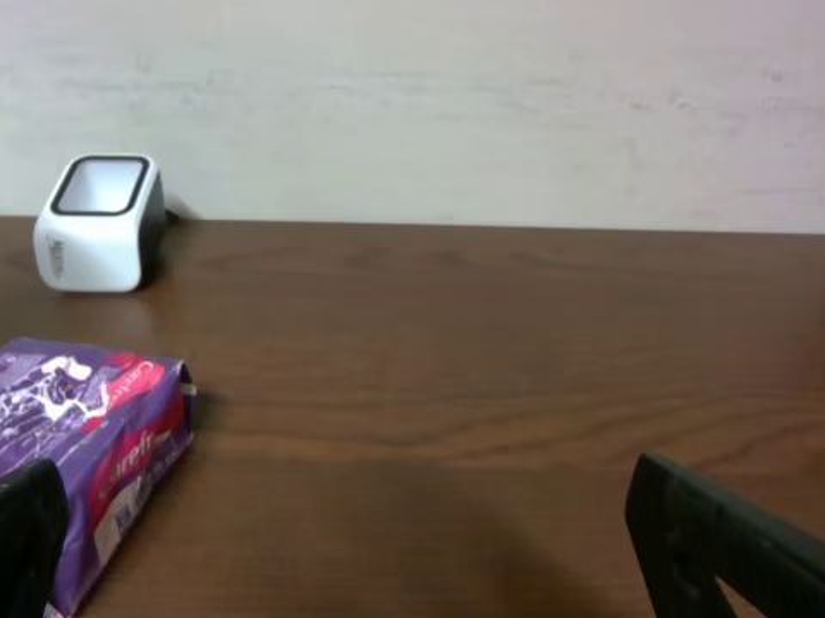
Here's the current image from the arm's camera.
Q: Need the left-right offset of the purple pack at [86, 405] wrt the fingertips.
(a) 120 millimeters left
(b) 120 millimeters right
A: a
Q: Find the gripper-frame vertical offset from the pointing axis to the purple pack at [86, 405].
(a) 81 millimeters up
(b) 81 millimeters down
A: b
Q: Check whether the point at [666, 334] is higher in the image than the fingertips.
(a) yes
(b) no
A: a
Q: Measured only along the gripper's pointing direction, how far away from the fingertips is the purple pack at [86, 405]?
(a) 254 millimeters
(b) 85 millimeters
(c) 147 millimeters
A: c
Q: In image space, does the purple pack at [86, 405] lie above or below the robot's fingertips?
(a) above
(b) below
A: a
